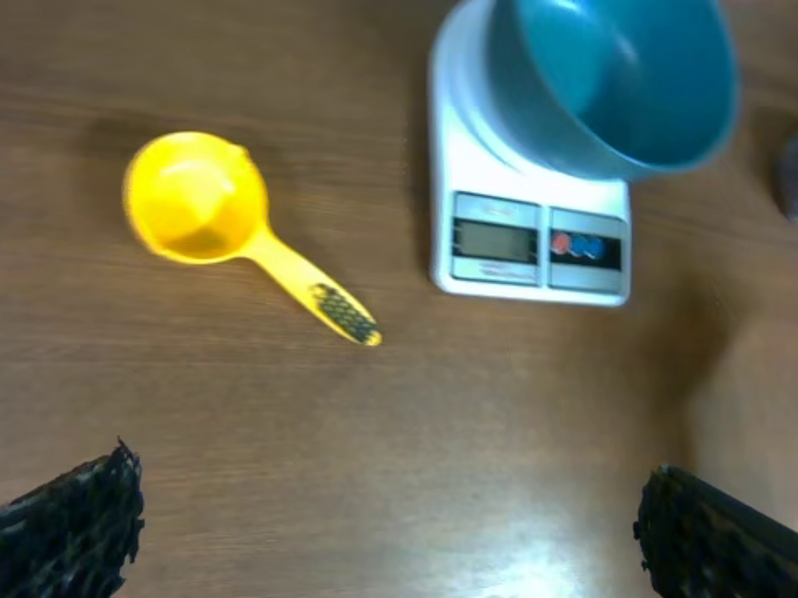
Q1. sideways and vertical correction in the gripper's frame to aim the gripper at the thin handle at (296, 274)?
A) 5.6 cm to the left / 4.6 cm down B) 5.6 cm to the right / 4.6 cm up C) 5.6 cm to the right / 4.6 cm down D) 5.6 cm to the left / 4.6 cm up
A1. A

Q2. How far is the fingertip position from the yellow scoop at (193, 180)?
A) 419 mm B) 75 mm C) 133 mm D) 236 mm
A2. D

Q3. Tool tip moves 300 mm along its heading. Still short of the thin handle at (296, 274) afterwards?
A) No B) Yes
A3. A

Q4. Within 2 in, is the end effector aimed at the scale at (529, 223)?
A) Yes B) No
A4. B

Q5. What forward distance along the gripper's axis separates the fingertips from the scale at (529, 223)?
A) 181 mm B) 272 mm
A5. B

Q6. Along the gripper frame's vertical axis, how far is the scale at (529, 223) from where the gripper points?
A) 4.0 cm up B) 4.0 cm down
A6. B

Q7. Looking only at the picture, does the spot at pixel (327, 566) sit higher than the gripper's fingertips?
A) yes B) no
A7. B

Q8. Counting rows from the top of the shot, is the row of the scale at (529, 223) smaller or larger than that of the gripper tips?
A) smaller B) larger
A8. A

